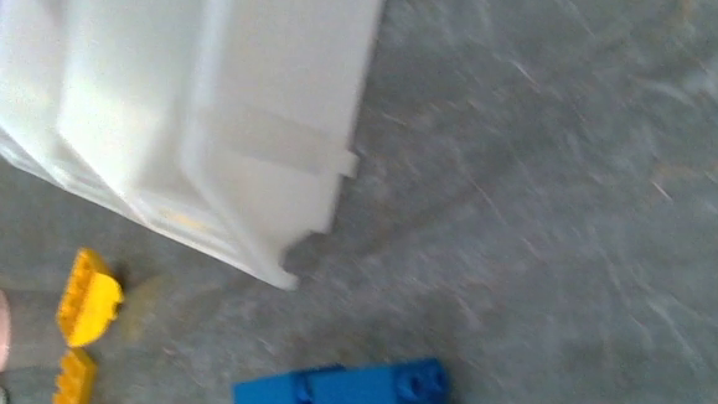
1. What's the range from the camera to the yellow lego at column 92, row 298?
It's 12.8 inches away.
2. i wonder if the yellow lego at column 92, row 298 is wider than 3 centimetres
yes
